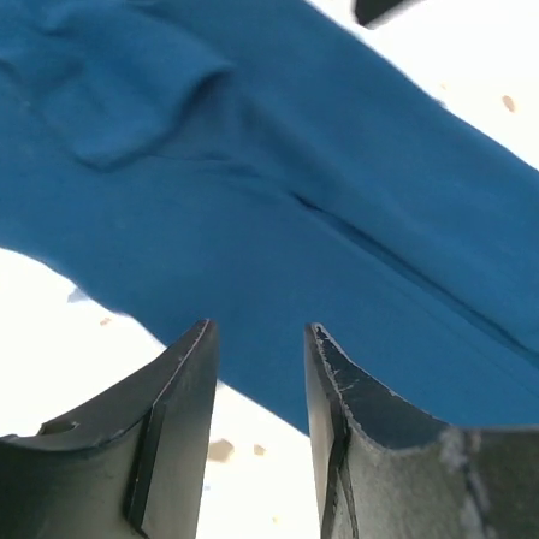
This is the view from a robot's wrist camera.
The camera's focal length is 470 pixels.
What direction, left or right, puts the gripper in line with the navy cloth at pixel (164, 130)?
Left.
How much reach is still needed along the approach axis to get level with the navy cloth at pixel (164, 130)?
11.5 centimetres.
